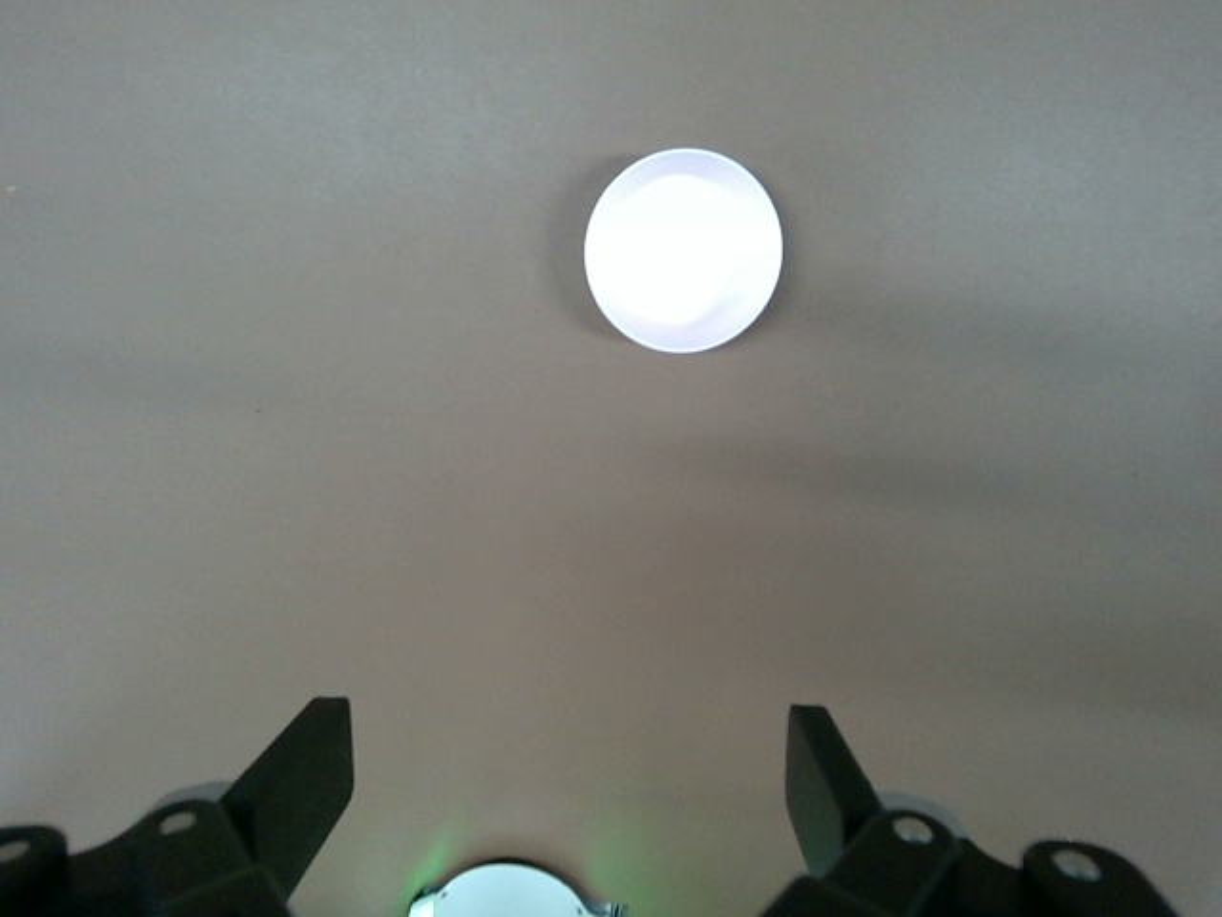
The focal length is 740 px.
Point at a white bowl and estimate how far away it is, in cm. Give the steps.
Location: (682, 251)
Edge pixels: (683, 149), (683, 352)
Apparent size = 352 - 149 = 203 px
Actual size ~ 12.3 cm
Distance = focal length * actual size / apparent size = 740 * 12.3 / 203 = 44.8 cm
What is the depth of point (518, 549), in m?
0.563
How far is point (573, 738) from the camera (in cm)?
62.1
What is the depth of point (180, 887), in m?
0.086
